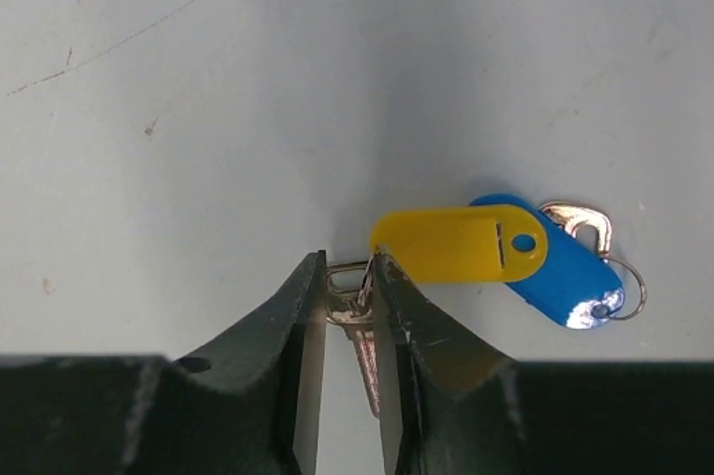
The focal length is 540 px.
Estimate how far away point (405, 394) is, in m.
0.065
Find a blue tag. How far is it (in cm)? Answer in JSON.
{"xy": [575, 287], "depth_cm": 14.9}
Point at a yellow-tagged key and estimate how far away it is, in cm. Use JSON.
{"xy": [477, 243], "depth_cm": 15.2}
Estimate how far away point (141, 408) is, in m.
0.033
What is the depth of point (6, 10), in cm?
19.1
